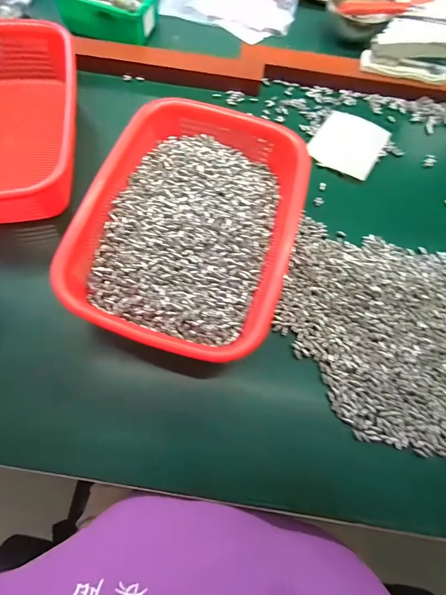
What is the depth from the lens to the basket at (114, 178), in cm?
34.2
